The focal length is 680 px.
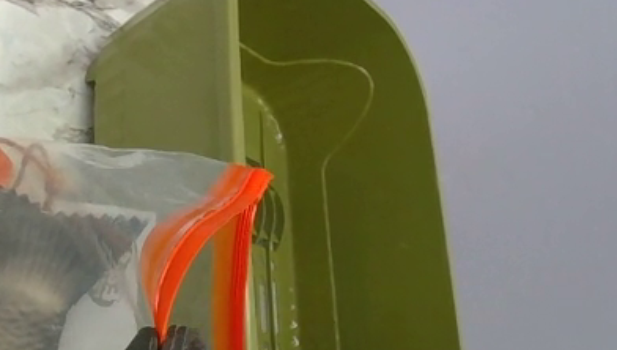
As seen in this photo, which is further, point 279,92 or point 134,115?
point 279,92

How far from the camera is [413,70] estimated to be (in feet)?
2.07

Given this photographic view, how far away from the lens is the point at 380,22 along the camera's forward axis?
606mm

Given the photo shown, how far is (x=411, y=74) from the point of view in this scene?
0.63 metres

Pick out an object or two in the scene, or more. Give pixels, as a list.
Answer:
- zipper (194, 242)

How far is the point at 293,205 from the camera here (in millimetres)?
671

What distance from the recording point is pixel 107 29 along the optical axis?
22.08 inches

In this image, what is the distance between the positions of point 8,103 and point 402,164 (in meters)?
0.34

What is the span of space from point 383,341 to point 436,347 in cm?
4.7

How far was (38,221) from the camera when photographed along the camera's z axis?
0.21 metres

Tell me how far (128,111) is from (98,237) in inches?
10.74

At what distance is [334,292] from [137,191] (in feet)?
1.42

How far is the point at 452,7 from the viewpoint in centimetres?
90.9

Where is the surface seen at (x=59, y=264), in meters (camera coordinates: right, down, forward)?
(-0.079, 0.028, 0.206)

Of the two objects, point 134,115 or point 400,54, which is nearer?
point 134,115

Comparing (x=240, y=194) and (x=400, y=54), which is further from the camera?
(x=400, y=54)

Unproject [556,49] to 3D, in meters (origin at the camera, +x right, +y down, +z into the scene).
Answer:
(0.271, -0.136, 0.834)

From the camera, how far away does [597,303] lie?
0.77 metres
